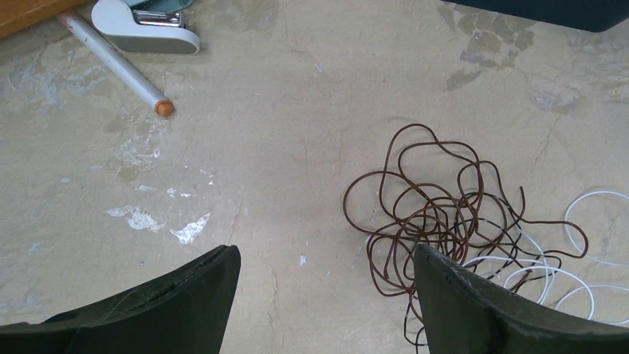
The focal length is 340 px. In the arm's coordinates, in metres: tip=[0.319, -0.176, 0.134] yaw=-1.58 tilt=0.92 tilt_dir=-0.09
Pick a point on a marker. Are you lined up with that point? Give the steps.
Marker: at (68, 17)
Spot straight below the gripper: (316, 239)
Gap right in the image ≈ -0.177 m
Gap up in the image ≈ 0.156 m
Image right, in the arm's axes = (cos(yaw), sin(yaw)) = (cos(-1.58), sin(-1.58)) = (-0.009, -1.000)
Image up, in the arm's axes = (-sin(yaw), cos(yaw)) = (1.000, -0.009)
Move = gap right * image right + gap up * image up = -0.177 * (-0.009, -1.000) + 0.156 * (1.000, -0.009) = (0.158, 0.176) m
New position = tip + move = (0.319, -0.176) + (0.158, 0.176) = (0.477, 0.000) m
Distance to move = sqrt(0.158^2 + 0.176^2) = 0.237 m
Lined up (within 0.02 m)? 0.237 >= 0.02, so no
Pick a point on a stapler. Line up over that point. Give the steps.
Stapler: at (144, 31)
Spot straight below the gripper: (316, 239)
Gap right in the image ≈ -0.120 m
Gap up in the image ≈ 0.142 m
Image right, in the arm's axes = (cos(yaw), sin(yaw)) = (cos(-1.58), sin(-1.58)) = (-0.009, -1.000)
Image up, in the arm's axes = (-sin(yaw), cos(yaw)) = (1.000, -0.009)
Move = gap right * image right + gap up * image up = -0.120 * (-0.009, -1.000) + 0.142 * (1.000, -0.009) = (0.143, 0.119) m
New position = tip + move = (0.319, -0.176) + (0.143, 0.119) = (0.462, -0.057) m
Distance to move = sqrt(0.143^2 + 0.119^2) = 0.186 m
Lined up to begin with (within 0.02 m)? 0.186 >= 0.02, so no
